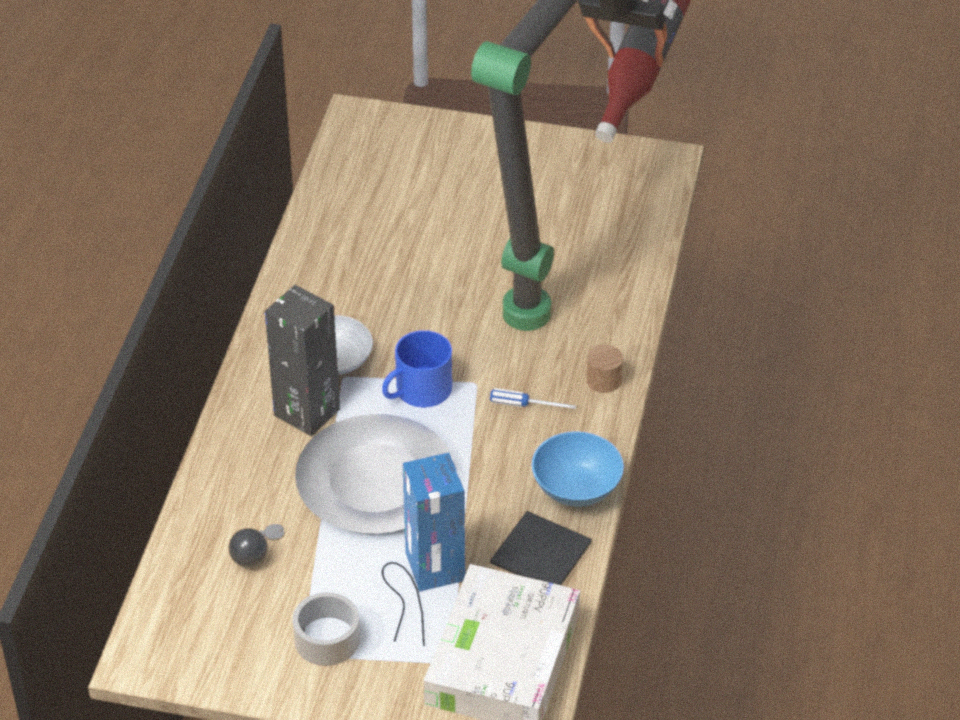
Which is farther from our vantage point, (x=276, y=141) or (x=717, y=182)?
(x=717, y=182)

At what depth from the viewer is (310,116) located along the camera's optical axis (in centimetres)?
522.6

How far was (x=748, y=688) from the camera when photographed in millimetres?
4117

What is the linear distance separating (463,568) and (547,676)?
0.24m

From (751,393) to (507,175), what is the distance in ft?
4.51

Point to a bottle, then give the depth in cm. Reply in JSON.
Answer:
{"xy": [637, 66], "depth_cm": 371.6}

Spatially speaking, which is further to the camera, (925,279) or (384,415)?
(925,279)

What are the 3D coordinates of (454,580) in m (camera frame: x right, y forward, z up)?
(-0.036, 3.291, -0.312)

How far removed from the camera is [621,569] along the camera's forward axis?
4.31 metres

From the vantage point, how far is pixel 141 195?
5.04m

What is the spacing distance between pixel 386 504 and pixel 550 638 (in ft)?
1.22

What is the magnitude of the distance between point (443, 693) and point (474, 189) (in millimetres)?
1066

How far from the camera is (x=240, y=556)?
3283mm

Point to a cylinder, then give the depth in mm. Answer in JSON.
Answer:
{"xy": [604, 368], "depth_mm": 3529}

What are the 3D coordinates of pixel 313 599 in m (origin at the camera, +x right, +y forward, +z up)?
(-0.230, 3.217, -0.331)

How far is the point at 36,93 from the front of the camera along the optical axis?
5281mm

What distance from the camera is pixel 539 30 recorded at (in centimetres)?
327.9

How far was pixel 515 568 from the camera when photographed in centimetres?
330.7

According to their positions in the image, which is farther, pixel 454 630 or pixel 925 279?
pixel 925 279
